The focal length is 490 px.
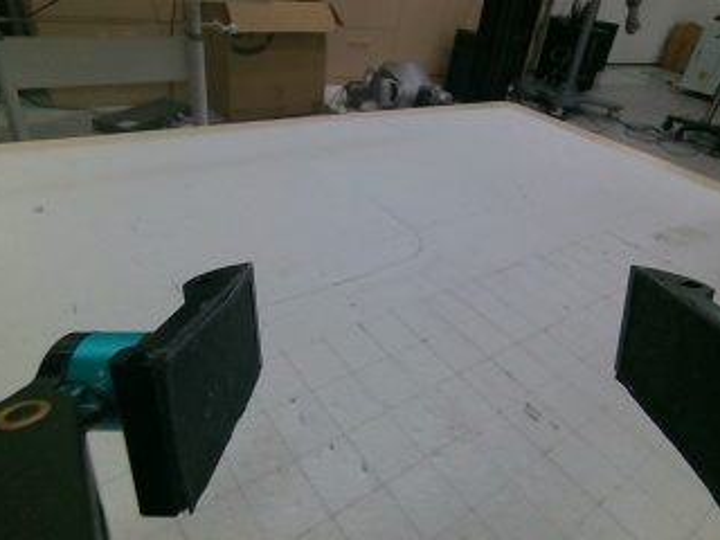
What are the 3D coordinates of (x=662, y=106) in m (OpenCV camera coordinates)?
(2.324, -1.254, 3.581)

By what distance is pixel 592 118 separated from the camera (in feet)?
10.311

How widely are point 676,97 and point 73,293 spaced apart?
480.5 centimetres

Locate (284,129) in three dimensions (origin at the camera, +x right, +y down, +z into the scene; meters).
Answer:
(-0.067, -0.127, 0.445)

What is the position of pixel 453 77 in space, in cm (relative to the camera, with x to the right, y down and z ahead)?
(59.3, -121.6, 304.9)

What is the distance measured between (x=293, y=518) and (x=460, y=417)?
0.239 feet

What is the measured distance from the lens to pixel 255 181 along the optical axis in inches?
13.77

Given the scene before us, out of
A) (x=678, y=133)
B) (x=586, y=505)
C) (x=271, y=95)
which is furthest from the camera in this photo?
(x=678, y=133)

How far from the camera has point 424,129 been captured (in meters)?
0.491

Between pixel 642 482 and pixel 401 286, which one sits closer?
pixel 642 482

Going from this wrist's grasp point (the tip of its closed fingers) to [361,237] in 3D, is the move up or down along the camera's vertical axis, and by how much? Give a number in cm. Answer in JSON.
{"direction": "up", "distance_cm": 2.7}

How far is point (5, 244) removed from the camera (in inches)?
10.17

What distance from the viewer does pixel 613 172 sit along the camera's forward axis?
0.448 metres

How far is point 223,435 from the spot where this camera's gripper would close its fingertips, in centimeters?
5.4

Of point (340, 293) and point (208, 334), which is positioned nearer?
point (208, 334)

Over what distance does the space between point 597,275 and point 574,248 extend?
0.031 metres

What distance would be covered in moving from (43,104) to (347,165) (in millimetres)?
2424

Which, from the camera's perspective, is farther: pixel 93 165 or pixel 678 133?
pixel 678 133

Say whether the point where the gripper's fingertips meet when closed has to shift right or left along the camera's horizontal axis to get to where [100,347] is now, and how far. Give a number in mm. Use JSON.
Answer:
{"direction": "left", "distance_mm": 58}

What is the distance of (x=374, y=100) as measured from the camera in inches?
100.60

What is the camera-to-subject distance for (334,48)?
278.5cm

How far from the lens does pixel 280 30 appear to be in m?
2.211

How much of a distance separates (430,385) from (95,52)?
1845 mm

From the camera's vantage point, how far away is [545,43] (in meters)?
3.448

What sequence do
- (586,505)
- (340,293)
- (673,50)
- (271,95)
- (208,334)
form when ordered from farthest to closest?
(673,50) → (271,95) → (340,293) → (586,505) → (208,334)

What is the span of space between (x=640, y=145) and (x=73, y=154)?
10.264ft

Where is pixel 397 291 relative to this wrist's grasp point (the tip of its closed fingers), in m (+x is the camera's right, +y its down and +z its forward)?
(0.003, 0.004, 0.142)
